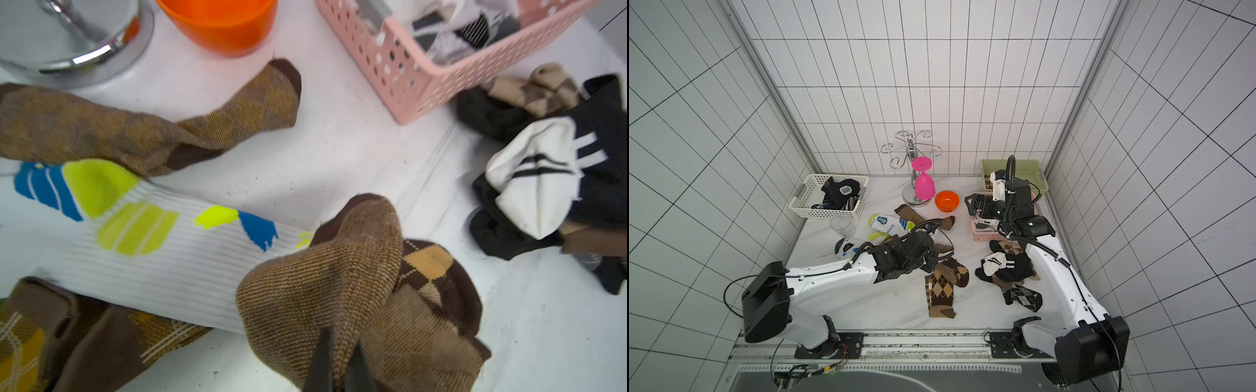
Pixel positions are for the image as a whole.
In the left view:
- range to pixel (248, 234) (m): 0.198
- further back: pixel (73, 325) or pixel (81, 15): pixel (81, 15)
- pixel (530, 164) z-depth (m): 0.193
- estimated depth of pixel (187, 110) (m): 0.244
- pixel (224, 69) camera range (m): 0.258
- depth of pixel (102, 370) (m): 0.151
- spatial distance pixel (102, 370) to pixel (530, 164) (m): 0.339
